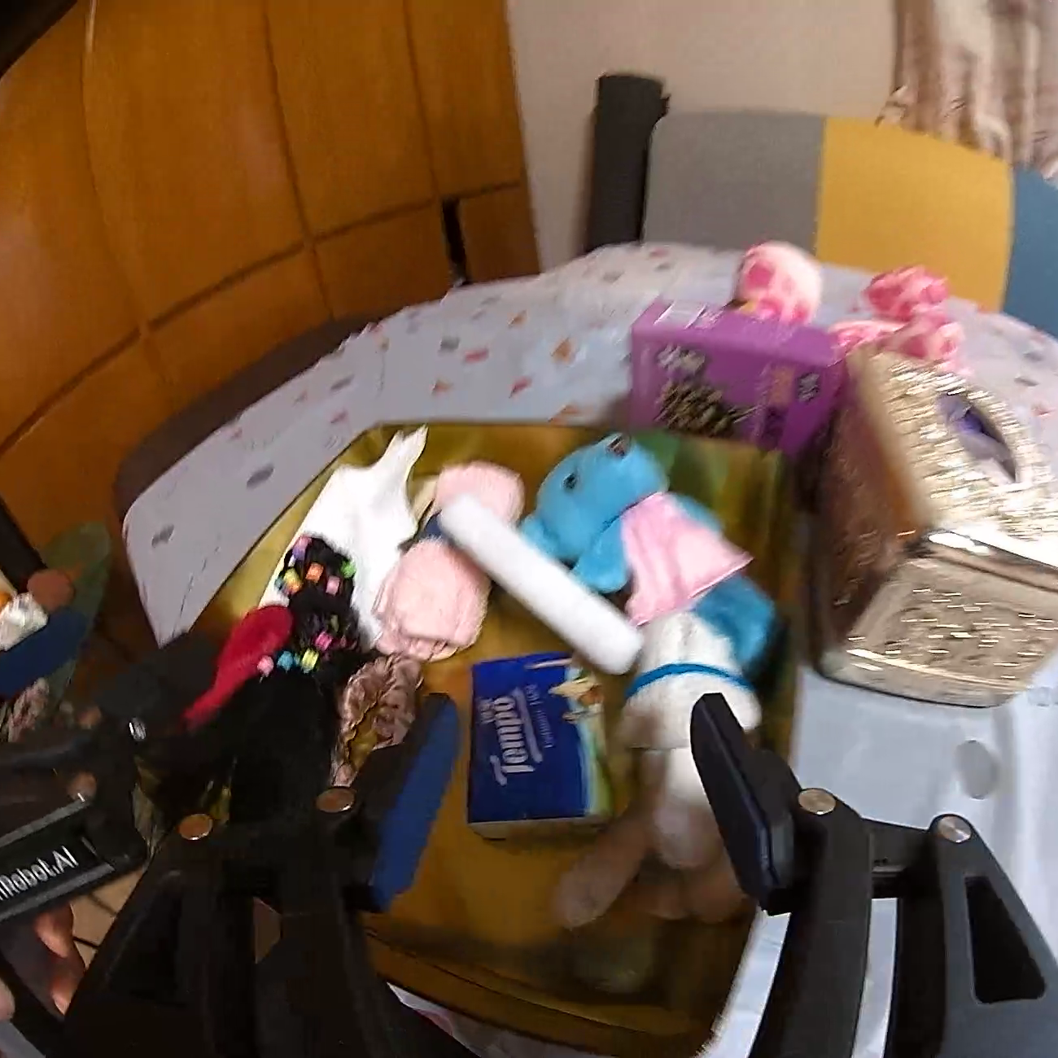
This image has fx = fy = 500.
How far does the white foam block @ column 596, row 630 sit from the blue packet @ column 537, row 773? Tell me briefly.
Looks like 2 inches.
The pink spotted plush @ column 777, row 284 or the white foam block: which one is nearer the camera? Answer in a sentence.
The white foam block is in front.
